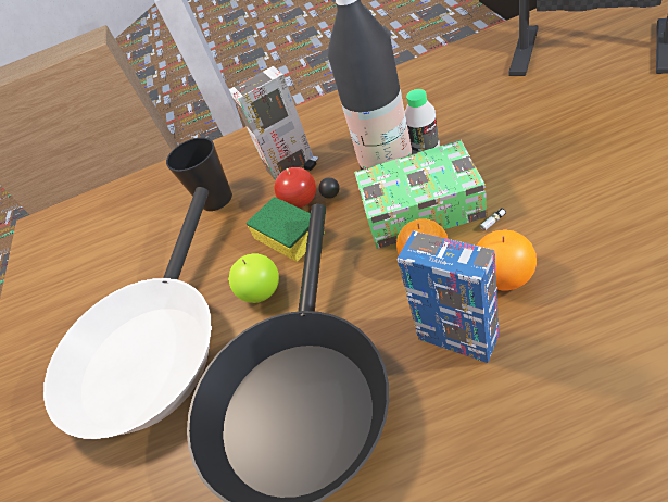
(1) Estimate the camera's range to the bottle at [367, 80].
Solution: I'd say 69.6 cm.
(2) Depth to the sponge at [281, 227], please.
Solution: Approximately 79.6 cm.
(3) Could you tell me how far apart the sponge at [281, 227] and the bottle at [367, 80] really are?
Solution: Approximately 25.0 cm.
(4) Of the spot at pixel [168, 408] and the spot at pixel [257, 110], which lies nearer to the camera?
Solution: The spot at pixel [168, 408] is in front.
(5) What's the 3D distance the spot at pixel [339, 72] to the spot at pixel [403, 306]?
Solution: Close to 32.5 cm.
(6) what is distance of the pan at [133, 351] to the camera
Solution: Depth: 75.9 cm.
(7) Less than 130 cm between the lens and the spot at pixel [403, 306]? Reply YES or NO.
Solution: YES
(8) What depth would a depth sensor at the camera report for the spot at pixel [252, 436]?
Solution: Its depth is about 62.6 cm.
